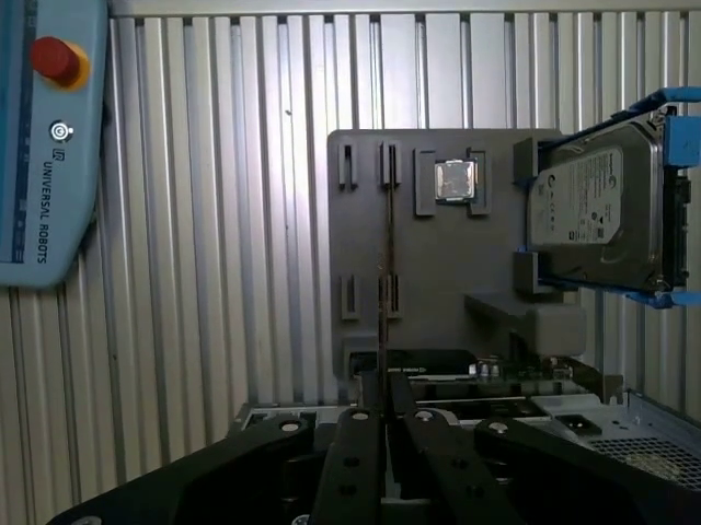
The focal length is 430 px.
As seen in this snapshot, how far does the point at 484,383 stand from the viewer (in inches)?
12.02

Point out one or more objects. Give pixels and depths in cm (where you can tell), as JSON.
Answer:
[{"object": "small square chip", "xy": [455, 179], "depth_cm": 36.3}, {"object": "grey fixture plate", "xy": [438, 295], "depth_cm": 37.6}, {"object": "ram", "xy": [383, 301]}, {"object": "silver hard drive", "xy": [597, 208], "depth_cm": 27.8}, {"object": "blue pendant", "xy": [45, 163], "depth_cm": 33.1}]

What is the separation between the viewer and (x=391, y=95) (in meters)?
0.37

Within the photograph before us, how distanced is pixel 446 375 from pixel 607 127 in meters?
0.19

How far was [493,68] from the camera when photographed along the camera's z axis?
37.5cm

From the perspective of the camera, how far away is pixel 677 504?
0.07m

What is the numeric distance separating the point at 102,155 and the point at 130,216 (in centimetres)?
5.6

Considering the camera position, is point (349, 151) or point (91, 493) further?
point (91, 493)

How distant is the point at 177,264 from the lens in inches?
14.68

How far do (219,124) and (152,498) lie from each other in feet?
1.12

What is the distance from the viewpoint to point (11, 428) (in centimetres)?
37.4

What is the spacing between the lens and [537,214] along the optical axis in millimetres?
351

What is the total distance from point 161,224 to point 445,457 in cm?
34.3

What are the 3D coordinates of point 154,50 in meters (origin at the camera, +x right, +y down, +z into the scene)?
(-0.166, -0.183, 0.362)

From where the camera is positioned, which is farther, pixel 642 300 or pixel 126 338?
pixel 126 338

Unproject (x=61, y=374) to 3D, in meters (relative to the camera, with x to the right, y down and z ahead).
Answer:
(-0.252, 0.093, 0.373)

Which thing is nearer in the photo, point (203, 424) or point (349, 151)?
point (349, 151)

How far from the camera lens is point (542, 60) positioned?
37.6 centimetres
